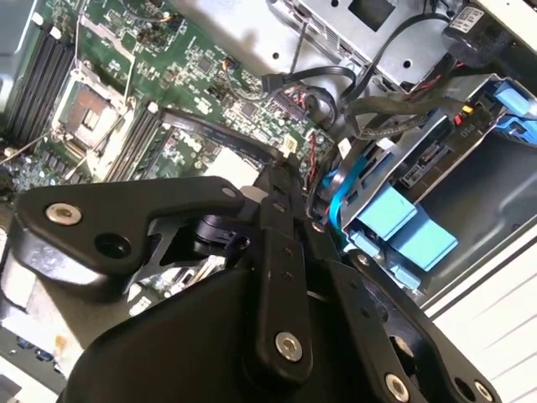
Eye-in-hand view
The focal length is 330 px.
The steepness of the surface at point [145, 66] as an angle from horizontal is 3°.
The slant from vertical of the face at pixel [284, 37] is 90°.
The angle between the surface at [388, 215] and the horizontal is 6°.
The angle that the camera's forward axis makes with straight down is 19°.
